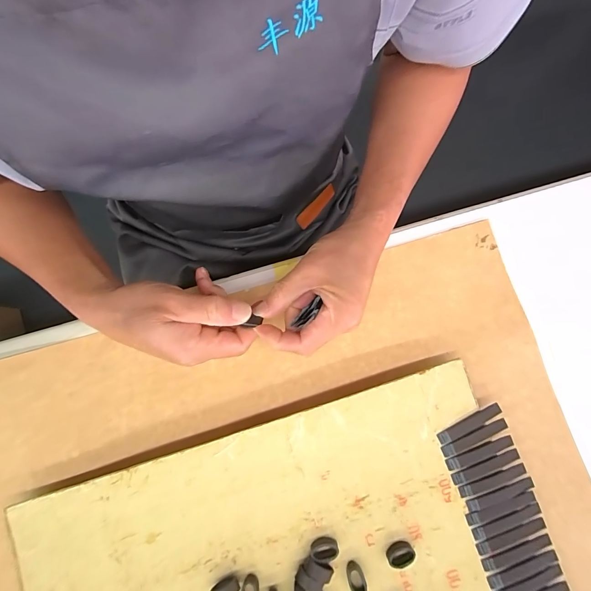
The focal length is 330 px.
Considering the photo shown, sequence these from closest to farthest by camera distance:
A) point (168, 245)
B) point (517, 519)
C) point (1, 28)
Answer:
point (1, 28)
point (517, 519)
point (168, 245)

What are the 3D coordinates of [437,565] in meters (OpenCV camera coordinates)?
(0.113, 0.216, 0.261)

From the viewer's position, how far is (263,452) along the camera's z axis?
0.27 m

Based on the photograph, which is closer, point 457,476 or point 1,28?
point 1,28

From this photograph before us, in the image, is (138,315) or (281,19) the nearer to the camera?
(281,19)

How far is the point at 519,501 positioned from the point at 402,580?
0.12m

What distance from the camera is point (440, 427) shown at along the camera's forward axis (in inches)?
10.89

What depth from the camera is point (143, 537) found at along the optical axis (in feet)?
0.88

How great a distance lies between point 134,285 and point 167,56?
152 millimetres

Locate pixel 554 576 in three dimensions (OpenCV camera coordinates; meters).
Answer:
(0.206, 0.224, 0.260)

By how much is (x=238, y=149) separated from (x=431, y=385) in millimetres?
253

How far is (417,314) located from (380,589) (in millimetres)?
226

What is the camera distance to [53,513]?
26.9cm

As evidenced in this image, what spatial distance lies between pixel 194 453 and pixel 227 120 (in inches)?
10.08

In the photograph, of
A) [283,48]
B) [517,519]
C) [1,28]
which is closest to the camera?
[1,28]

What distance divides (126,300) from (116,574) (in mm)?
222

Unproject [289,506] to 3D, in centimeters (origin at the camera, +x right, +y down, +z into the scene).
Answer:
(-0.5, 17.3, 26.8)

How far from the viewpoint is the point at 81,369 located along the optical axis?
0.30 m

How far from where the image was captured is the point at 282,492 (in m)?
0.27

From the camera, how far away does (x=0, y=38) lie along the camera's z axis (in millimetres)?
150

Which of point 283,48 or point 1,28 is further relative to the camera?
point 283,48

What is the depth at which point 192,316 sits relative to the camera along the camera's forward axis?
0.24 metres

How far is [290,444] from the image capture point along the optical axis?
272mm
